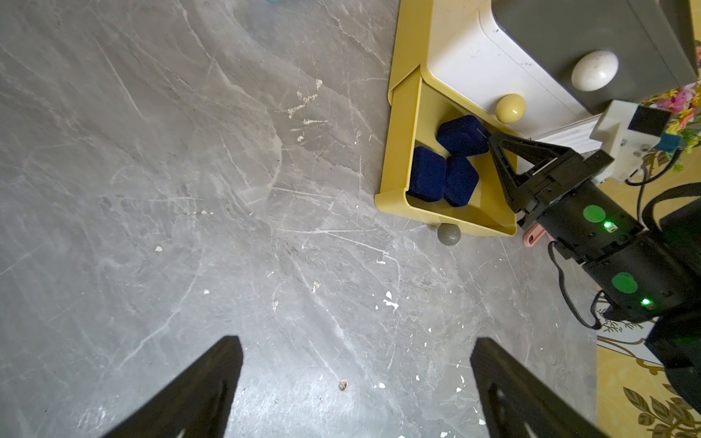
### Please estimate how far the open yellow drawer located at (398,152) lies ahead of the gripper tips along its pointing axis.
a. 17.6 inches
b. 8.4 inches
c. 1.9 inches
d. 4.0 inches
b

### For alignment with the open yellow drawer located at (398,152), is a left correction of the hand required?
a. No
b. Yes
a

